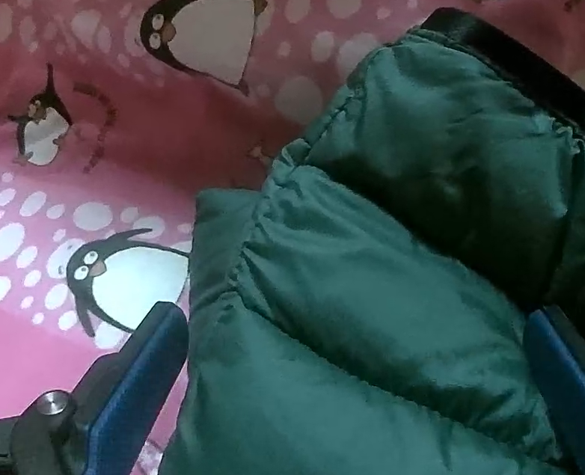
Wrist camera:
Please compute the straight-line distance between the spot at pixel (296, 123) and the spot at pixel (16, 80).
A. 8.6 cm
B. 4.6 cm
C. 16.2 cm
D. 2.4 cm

C

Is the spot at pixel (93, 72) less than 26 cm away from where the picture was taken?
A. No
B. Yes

B

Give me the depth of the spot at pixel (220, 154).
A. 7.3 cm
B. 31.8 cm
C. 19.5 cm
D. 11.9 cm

C

